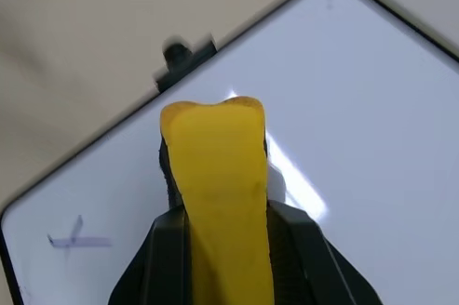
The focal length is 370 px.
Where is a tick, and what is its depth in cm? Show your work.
Pixel: (76, 238)
Edge pixels: (78, 216), (79, 247)
Apparent span = sqrt((79 - 78)^2 + (247 - 216)^2) = 31 px
Physical span ≈ 1.4 cm
Distance = focal length * physical span / apparent span = 370 * 1.4 / 31 = 16.7 cm
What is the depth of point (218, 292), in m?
0.091
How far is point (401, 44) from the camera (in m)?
0.148
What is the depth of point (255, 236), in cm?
9.2
